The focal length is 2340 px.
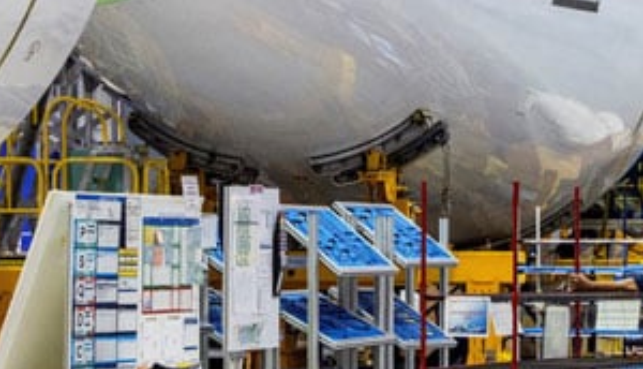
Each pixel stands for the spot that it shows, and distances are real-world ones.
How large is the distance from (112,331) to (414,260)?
12.1 feet

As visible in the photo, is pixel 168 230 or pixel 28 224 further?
pixel 28 224

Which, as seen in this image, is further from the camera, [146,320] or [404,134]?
[404,134]

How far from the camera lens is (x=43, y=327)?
36.3 ft

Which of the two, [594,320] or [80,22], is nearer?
[80,22]

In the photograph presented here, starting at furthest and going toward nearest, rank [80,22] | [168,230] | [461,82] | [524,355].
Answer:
[524,355], [461,82], [168,230], [80,22]

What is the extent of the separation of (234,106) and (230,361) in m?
3.14

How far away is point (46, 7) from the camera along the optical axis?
32.4 ft

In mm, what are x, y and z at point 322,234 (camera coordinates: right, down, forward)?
(6, 307, 14251)

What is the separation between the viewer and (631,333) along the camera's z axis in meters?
16.0

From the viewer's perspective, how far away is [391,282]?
14.5 metres

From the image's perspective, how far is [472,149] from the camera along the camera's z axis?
16.7m

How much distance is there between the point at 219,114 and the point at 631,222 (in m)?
6.46

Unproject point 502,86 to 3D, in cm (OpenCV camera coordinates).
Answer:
(126, -68, 1633)

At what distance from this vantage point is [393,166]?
54.0 ft

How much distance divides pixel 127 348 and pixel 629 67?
7234 millimetres

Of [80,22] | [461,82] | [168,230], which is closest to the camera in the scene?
[80,22]

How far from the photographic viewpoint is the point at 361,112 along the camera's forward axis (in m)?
15.9

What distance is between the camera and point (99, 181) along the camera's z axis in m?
16.3

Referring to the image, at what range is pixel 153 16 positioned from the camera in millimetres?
14936

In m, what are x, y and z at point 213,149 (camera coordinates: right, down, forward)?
(-0.75, -0.24, 16.13)

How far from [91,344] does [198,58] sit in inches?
158

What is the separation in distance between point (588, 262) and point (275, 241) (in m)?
7.74
